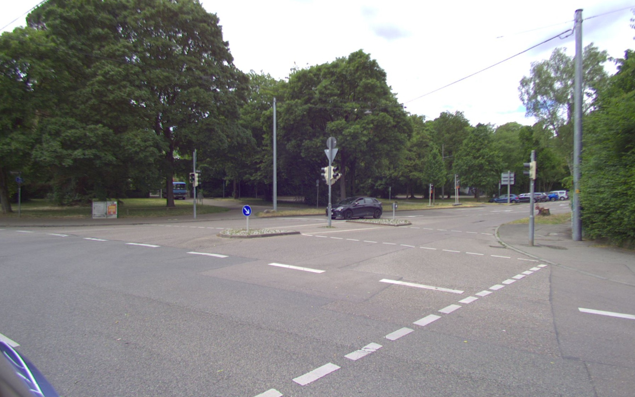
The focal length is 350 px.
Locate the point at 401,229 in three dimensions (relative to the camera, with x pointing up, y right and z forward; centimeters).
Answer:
(-149, 410, 1748)

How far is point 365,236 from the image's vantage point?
1404 cm

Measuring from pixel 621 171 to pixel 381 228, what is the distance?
9424 millimetres

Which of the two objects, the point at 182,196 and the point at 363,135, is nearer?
the point at 363,135

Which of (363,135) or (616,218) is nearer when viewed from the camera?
(616,218)

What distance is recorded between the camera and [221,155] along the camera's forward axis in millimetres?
29320

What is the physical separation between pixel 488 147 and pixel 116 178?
48.2 meters

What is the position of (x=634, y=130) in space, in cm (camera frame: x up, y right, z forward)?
(209, 1006, 1152)

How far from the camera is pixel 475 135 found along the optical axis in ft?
175

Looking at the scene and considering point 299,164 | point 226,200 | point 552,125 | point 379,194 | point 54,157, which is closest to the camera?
point 54,157

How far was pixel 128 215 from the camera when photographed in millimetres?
23748

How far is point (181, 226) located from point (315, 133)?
16.0 metres

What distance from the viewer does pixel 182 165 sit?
34.8 metres

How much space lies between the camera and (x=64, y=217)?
22.2 meters

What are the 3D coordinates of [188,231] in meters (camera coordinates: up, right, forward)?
(-1.41, -5.63, 15.24)

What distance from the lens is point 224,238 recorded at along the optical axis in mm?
12761

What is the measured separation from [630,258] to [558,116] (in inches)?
887

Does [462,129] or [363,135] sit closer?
[363,135]

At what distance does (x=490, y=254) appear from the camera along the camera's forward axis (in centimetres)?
1074

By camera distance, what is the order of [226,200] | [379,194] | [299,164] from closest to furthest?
[299,164] → [226,200] → [379,194]

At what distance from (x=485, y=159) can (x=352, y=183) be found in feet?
67.2

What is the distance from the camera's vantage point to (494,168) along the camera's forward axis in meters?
50.9

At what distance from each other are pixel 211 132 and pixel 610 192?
78.4 ft
